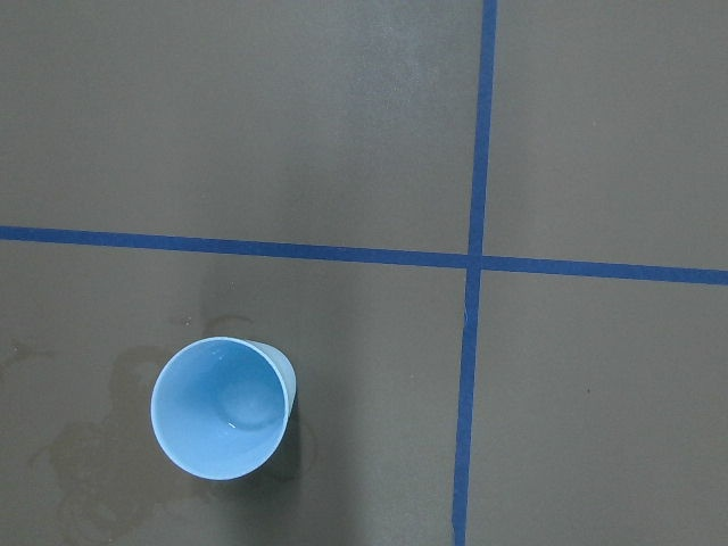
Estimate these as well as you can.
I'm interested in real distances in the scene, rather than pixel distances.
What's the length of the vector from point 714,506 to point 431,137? 0.318 meters
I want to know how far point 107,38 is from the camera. 0.385 meters
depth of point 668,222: 0.362 meters
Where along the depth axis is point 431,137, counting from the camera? 0.371 meters
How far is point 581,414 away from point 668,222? 0.146 meters
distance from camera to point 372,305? 0.368 meters
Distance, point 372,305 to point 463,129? 0.140 meters
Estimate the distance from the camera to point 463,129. 0.371 meters
